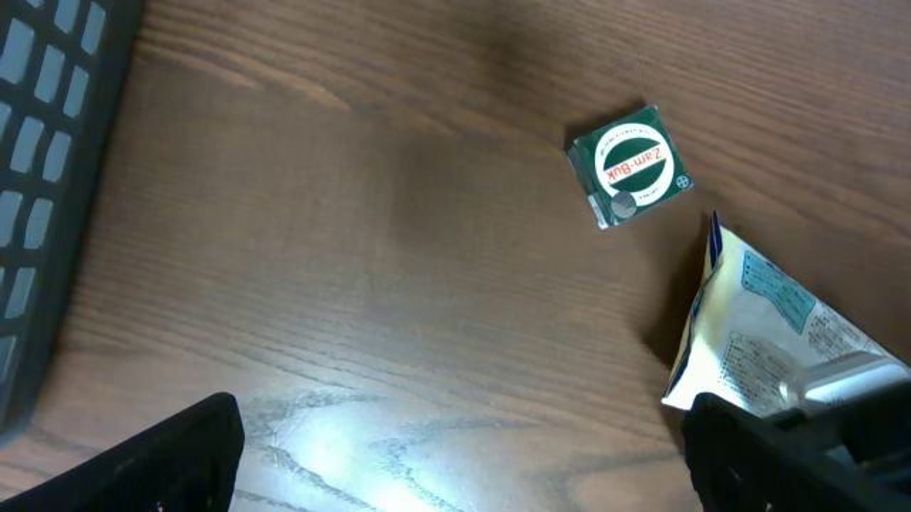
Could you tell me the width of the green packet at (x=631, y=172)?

About 6.5 centimetres, judging by the image.

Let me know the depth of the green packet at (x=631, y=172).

Close to 30.5 centimetres.

